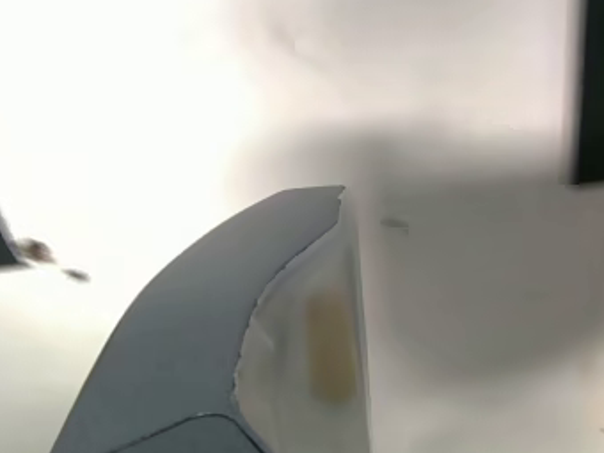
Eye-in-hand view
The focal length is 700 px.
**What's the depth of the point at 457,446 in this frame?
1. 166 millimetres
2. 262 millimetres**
2. 262 millimetres

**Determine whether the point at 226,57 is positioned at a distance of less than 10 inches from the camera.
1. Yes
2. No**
1. Yes

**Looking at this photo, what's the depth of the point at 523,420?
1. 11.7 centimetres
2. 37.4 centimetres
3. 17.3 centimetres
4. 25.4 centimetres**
4. 25.4 centimetres

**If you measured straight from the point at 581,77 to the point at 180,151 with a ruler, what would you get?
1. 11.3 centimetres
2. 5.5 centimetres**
1. 11.3 centimetres

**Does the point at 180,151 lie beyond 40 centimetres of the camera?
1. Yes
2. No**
2. No

